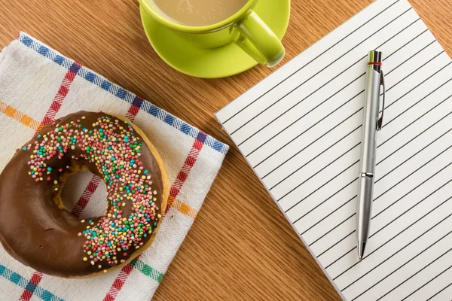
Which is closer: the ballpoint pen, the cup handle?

the cup handle

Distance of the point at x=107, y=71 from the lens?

0.467 m

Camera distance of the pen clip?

0.446 m

